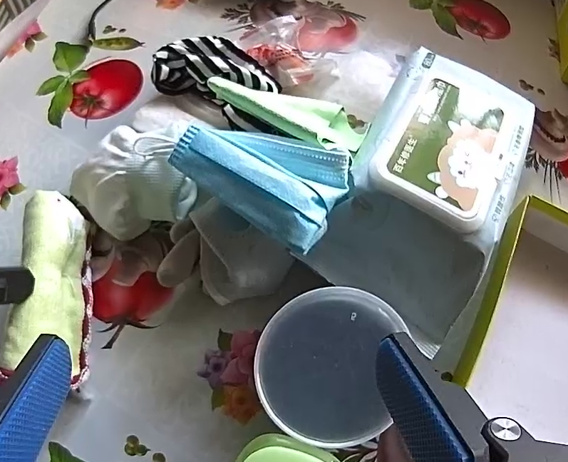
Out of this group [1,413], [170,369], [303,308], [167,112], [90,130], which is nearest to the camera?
[1,413]

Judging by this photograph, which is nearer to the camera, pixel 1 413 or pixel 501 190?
pixel 1 413

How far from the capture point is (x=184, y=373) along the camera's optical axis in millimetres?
235

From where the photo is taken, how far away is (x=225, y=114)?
27.2 cm

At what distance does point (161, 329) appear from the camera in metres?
0.24

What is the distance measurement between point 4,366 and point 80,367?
46mm

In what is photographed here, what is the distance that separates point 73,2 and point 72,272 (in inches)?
11.88

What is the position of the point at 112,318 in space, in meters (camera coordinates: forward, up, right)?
(0.248, -0.054, -0.103)

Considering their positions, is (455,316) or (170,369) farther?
(170,369)

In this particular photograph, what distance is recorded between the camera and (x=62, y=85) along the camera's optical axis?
0.33m

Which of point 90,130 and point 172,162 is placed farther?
point 90,130

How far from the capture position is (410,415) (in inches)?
3.93

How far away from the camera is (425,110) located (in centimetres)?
22.7

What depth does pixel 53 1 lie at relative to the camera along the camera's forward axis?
1.160 feet

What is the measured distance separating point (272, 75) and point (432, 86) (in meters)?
0.11

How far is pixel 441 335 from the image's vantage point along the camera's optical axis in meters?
0.21

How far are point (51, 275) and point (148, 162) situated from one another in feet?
0.29

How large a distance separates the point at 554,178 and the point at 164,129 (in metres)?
0.28

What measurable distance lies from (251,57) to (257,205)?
14.5 centimetres

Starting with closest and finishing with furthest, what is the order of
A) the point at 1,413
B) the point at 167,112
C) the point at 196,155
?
the point at 1,413 < the point at 196,155 < the point at 167,112

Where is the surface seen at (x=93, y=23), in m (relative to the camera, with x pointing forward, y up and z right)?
(0.354, 0.199, -0.175)

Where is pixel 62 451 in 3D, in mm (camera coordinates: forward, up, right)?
(213, -134, -127)

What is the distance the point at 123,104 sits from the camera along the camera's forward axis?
0.32 m
